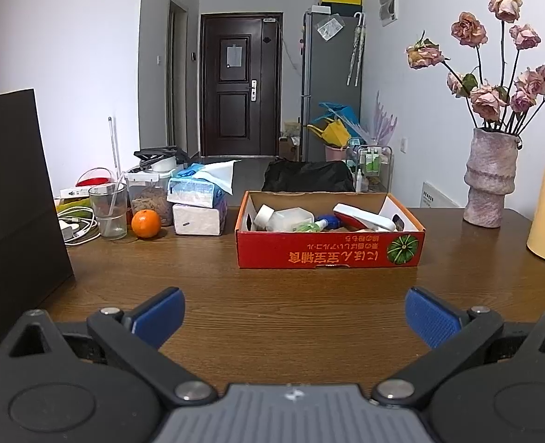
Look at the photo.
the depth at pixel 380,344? 0.41 m
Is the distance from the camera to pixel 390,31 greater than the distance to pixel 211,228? yes
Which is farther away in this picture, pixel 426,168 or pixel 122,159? pixel 122,159
